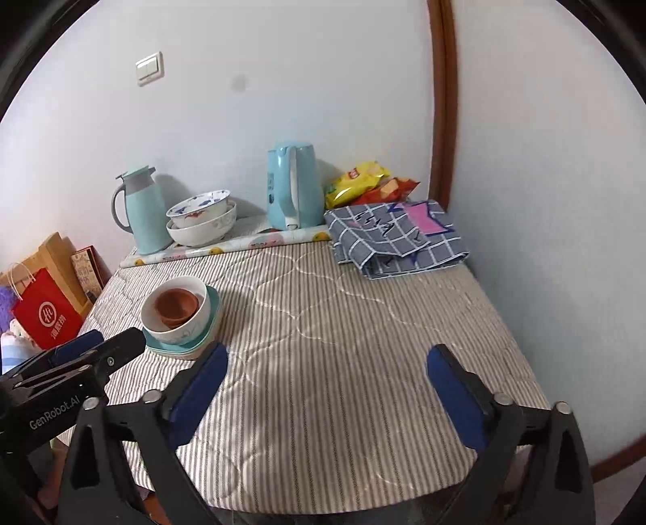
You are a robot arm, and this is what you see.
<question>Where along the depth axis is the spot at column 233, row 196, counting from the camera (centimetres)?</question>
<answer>It's roughly 65.8cm from the lens.</answer>
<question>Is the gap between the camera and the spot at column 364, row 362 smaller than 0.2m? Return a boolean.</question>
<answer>false</answer>
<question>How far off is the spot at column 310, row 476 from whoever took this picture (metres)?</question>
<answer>It's roughly 0.210m from the lens.</answer>
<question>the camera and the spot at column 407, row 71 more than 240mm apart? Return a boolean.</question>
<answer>true</answer>
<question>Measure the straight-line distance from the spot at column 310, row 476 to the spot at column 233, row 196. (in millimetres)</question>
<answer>approx 688mm</answer>
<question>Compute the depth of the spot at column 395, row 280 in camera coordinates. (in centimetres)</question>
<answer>The camera is 44.7cm from the spot at column 395, row 280.</answer>
